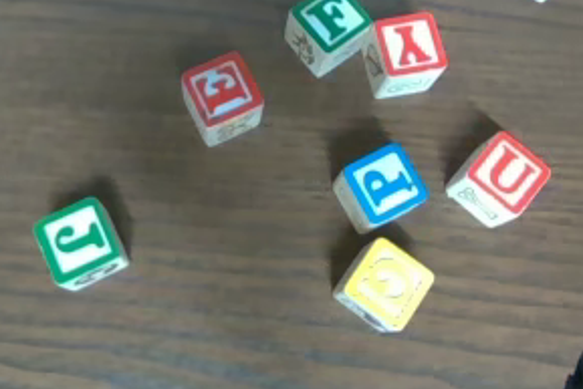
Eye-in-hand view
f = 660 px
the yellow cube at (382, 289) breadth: 3 cm
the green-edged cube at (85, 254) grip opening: 3 cm
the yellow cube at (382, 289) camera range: 28 cm
